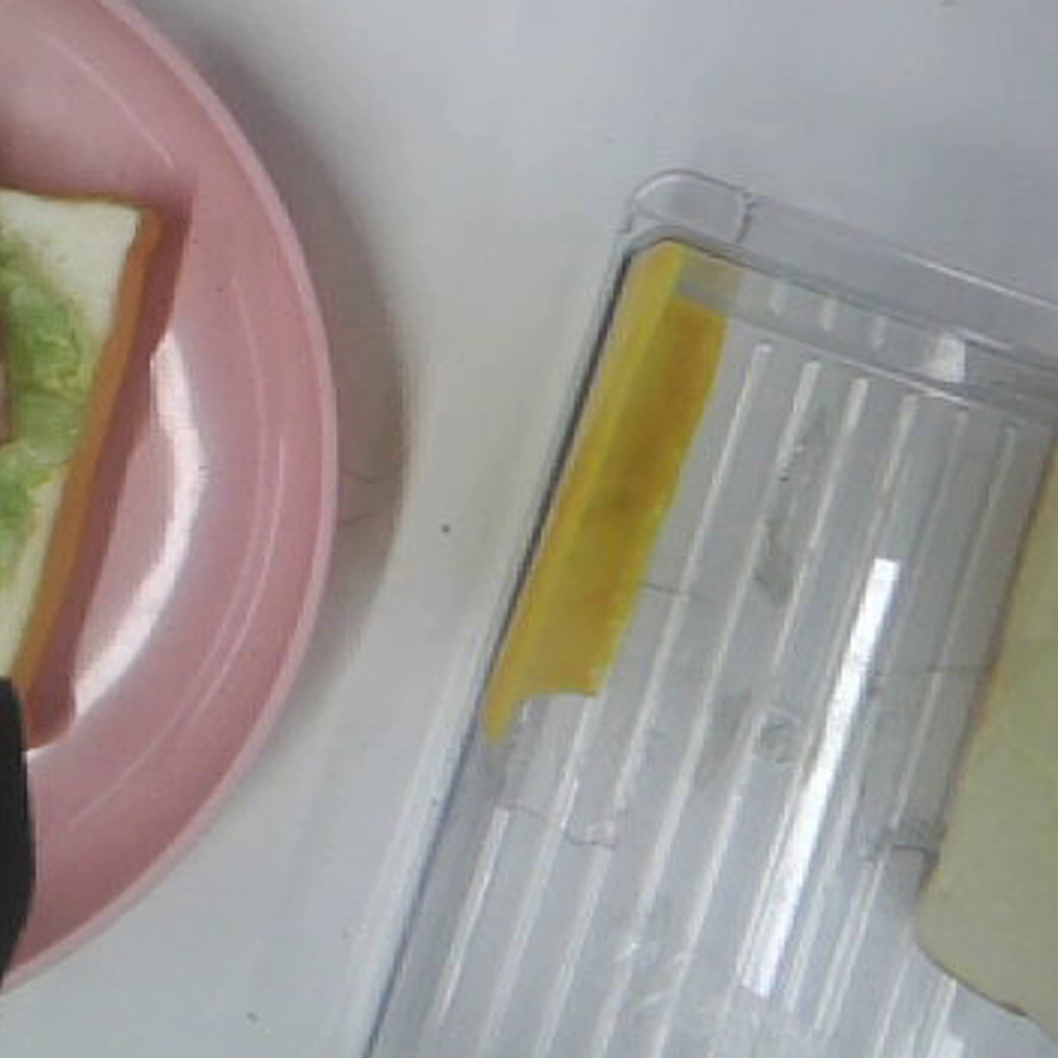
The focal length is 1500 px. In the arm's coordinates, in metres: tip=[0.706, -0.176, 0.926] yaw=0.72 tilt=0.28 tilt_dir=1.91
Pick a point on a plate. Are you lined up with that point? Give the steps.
Plate: pixel (1, 52)
Spot straight below the gripper: (489, 466)
Gap right in the picture ~ -0.090 m
Gap up in the picture ~ 0.079 m
Picture right, in the arm's axes = (cos(yaw), sin(yaw)) = (cos(0.72), sin(0.72)) = (0.752, 0.659)
Picture up, in the arm's axes = (-sin(yaw), cos(yaw)) = (-0.659, 0.752)
Move = gap right * picture right + gap up * picture up = -0.090 * (0.752, 0.659) + 0.079 * (-0.659, 0.752) = (-0.120, 0.000) m
Target = tip + move = (0.706, -0.176) + (-0.120, 0.000) = (0.586, -0.176) m
Distance to move = sqrt((-0.120)**2 + 0.000**2) = 0.120 m
Lined up (within 0.02 m)? 0.120 >= 0.02, so no
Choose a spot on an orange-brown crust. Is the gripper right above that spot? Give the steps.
Orange-brown crust: pixel (109, 371)
Spot straight below the gripper: (489, 466)
Gap right in the picture ~ -0.069 m
Gap up in the picture ~ 0.021 m
Picture right, in the arm's axes = (cos(yaw), sin(yaw)) = (cos(0.72), sin(0.72)) = (0.752, 0.659)
Picture up, in the arm's axes = (-sin(yaw), cos(yaw)) = (-0.659, 0.752)
Move = gap right * picture right + gap up * picture up = -0.069 * (0.752, 0.659) + 0.021 * (-0.659, 0.752) = (-0.066, -0.030) m
Target = tip + move = (0.706, -0.176) + (-0.066, -0.030) = (0.640, -0.206) m
Distance to move = sqrt((-0.066)**2 + (-0.030)**2) = 0.072 m
Lined up (within 0.02 m)? 0.072 >= 0.02, so no
